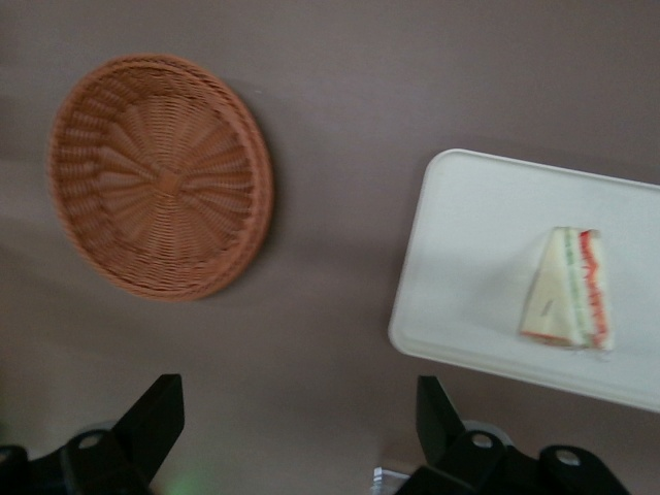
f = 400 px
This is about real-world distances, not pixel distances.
As the crow flies, the point at <45, 94> to the point at <341, 53> is 16 inches.
As the crow flies, the point at <233, 418> to the point at <336, 476> is 7 inches.
As the crow flies, the point at <340, 238> to the point at <251, 302> is 6 inches.
Between the point at <233, 418> and the point at <340, 238>, the lens is nearest to the point at <340, 238>.
The point at <542, 35> sits 17 inches from the camera.
The depth of the point at <251, 302> exceeds that of the point at <341, 53> by 3 inches.
